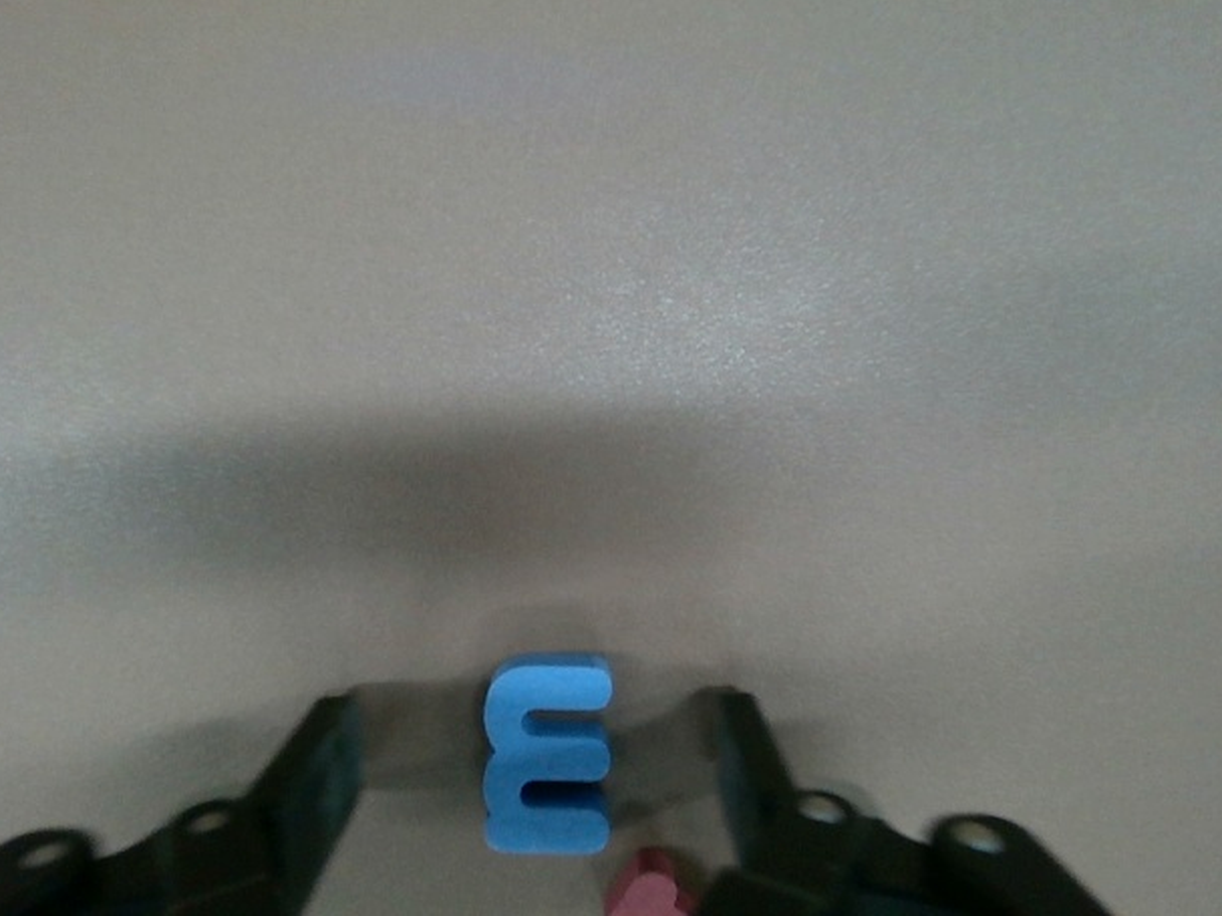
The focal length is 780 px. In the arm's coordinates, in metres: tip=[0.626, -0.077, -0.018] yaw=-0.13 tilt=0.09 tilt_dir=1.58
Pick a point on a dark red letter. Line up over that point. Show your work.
Dark red letter: pixel (649, 886)
Where the gripper would land: (537, 719)
Error right in the image ≈ 0.022 m
Error up in the image ≈ -0.025 m
Image right, in the arm's axes = (cos(yaw), sin(yaw)) = (cos(-0.13), sin(-0.13)) = (0.992, -0.130)
Image up, in the arm's axes = (-sin(yaw), cos(yaw)) = (0.130, 0.992)
Move = error right * image right + error up * image up = 0.022 * (0.992, -0.130) + (-0.025) * (0.130, 0.992) = (0.019, -0.028) m
Goal = tip + move = (0.626, -0.077) + (0.019, -0.028) = (0.645, -0.105) m
Distance to move = sqrt(0.019^2 + (-0.028)^2) = 0.034 m
Lined up before the move (within 0.02 m)? 0.034 >= 0.02, so no
